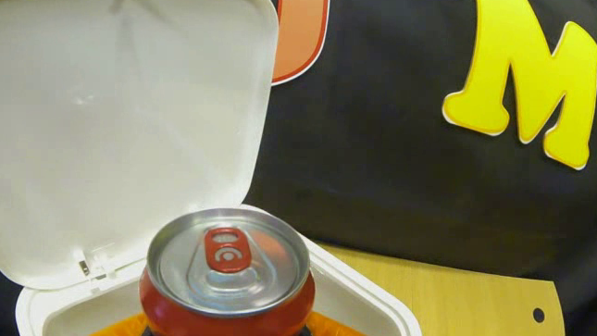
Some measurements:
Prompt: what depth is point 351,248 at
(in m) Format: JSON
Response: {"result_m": 0.567}

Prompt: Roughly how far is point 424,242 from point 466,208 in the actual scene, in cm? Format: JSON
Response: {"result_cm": 11.3}

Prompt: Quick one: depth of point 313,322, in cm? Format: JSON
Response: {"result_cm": 11.6}

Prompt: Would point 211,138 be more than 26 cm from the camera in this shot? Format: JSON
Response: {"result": false}

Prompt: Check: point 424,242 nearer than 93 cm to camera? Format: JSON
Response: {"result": true}

